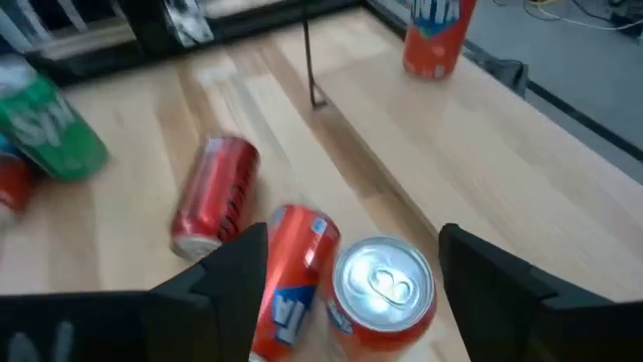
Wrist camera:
How far does the camera sit from the red canned beverage at column 213, row 212?
Answer: 278 mm
How far is the green can at column 43, row 125 from the end effector fingertips?
Answer: 356 mm
Give the lateral move that would center the gripper on the red canned beverage at column 213, row 212.
Answer: left by 107 mm
